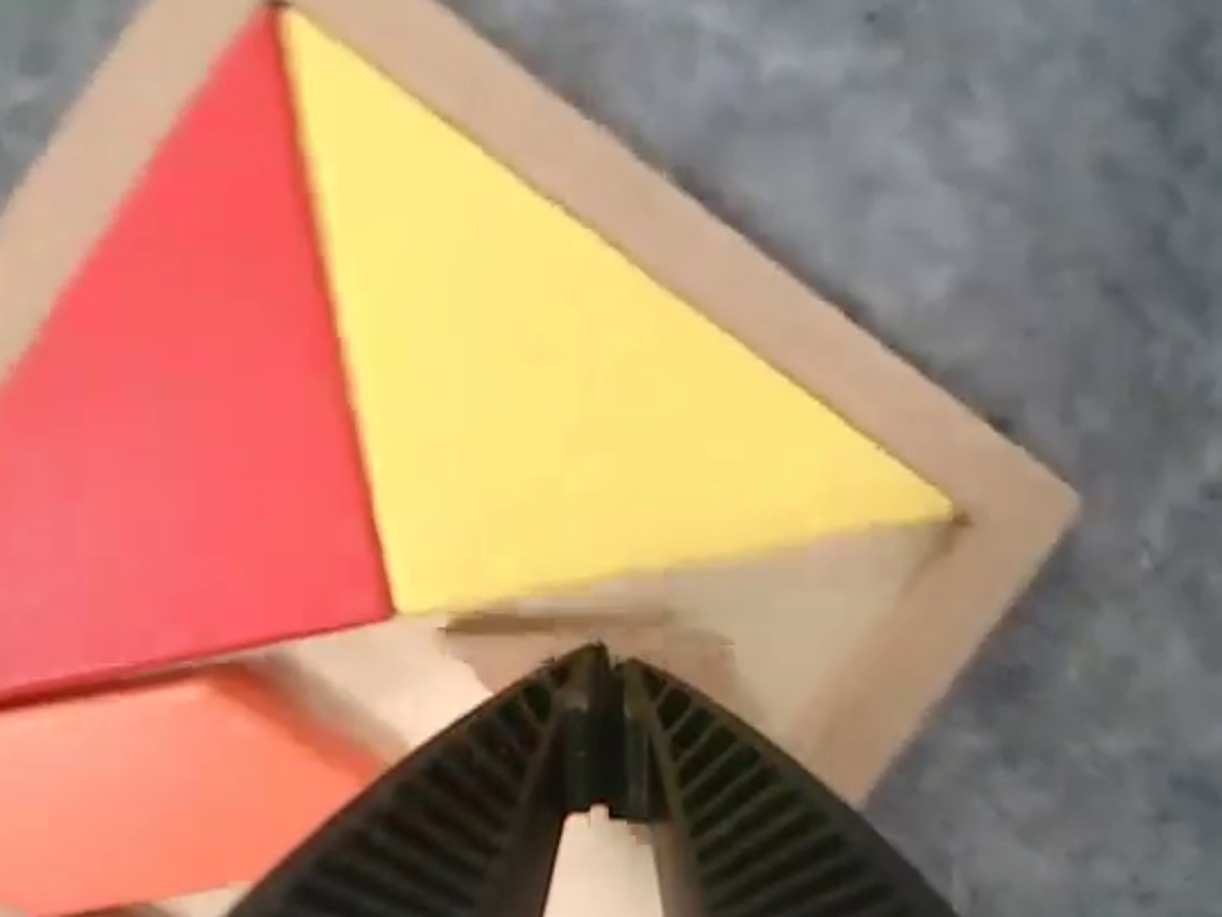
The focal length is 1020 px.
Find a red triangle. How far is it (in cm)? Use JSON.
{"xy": [152, 496], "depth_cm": 11.3}
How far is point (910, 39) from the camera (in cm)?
12.4
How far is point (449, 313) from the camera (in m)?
0.11
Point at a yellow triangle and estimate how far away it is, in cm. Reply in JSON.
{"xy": [569, 429], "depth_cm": 11.7}
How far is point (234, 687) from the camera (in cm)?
12.2
